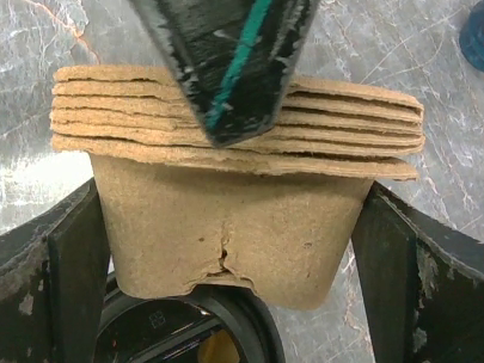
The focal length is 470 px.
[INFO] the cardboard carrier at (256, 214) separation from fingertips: 3.4 cm
